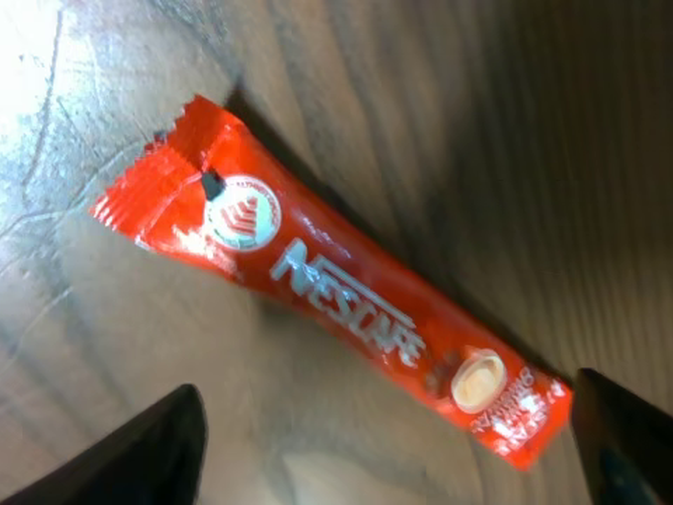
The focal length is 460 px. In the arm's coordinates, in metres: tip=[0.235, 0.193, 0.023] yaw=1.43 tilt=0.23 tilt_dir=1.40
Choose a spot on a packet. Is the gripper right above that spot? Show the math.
Packet: pixel (208, 204)
Spot straight below the gripper: (356, 351)
Offset right in the picture ~ -0.029 m
Offset up in the picture ~ 0.041 m
Picture right, in the arm's axes = (cos(yaw), sin(yaw)) = (cos(1.43), sin(1.43)) = (0.140, 0.990)
Picture up, in the arm's axes = (-sin(yaw), cos(yaw)) = (-0.990, 0.140)
Move = offset right * picture right + offset up * picture up = -0.029 * (0.140, 0.990) + 0.041 * (-0.990, 0.140) = (-0.045, -0.023) m
Goal = tip + move = (0.235, 0.193) + (-0.045, -0.023) = (0.190, 0.170) m
Distance to move = sqrt((-0.045)**2 + (-0.023)**2) = 0.051 m
Lined up (within 0.02 m)? 0.051 >= 0.02, so no
